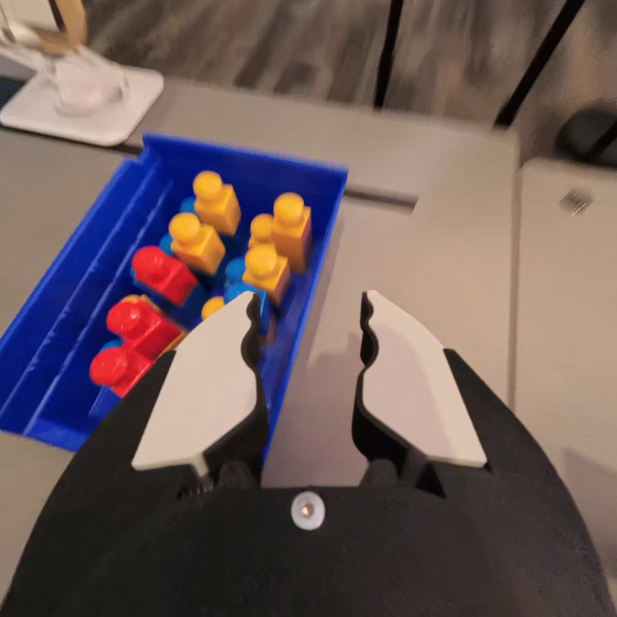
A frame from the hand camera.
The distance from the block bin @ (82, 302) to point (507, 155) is 544 millimeters.
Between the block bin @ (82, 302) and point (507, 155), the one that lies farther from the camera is point (507, 155).
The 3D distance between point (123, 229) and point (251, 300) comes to 242 millimeters.
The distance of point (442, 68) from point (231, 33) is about 1318 millimeters.
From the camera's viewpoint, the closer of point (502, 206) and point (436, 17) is point (502, 206).
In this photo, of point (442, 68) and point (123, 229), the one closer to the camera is point (123, 229).
